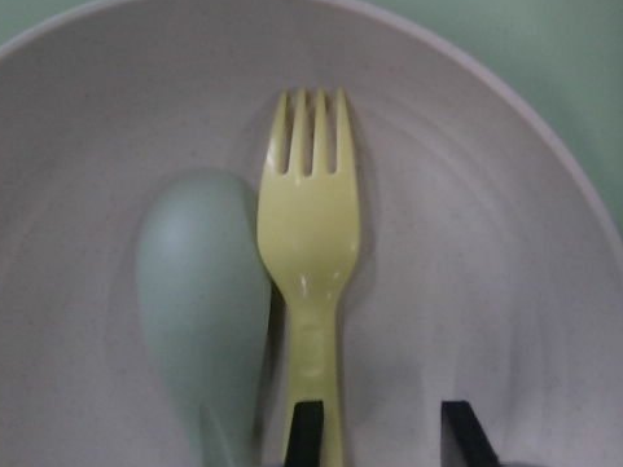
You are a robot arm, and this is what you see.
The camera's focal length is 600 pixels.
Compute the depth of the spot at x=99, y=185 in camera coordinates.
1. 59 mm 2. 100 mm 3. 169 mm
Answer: 3
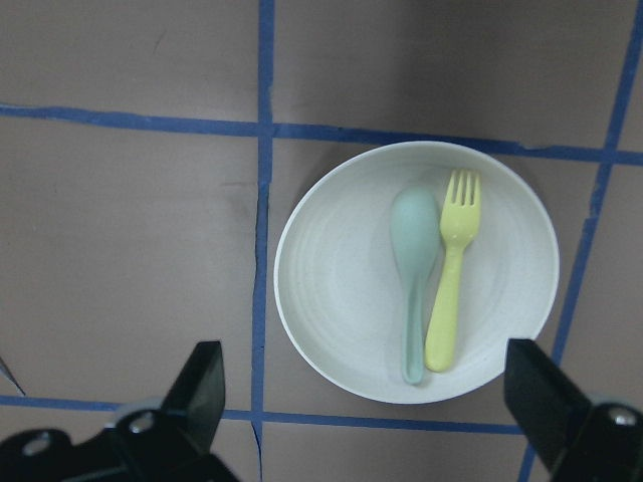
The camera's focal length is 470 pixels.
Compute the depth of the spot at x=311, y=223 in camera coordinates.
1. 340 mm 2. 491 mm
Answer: 1
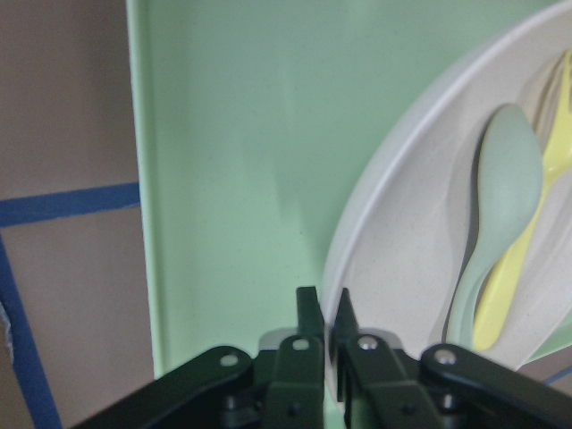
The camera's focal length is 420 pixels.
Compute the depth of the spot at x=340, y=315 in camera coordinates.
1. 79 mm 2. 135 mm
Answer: 2
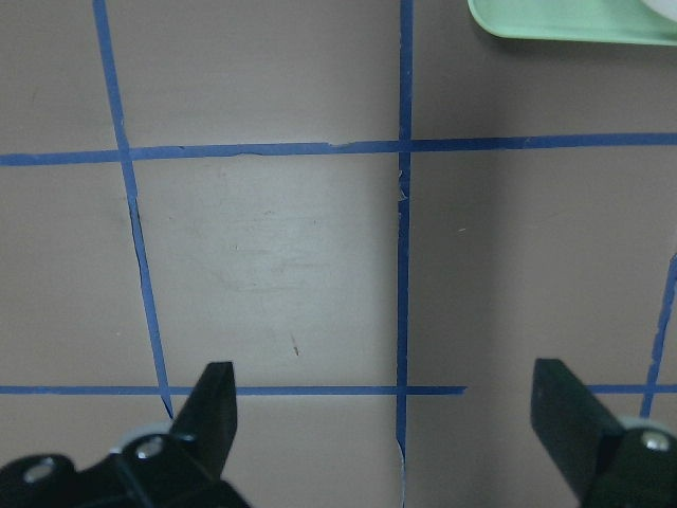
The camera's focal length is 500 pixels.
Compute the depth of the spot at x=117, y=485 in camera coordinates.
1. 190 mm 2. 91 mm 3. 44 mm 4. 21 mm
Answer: 2
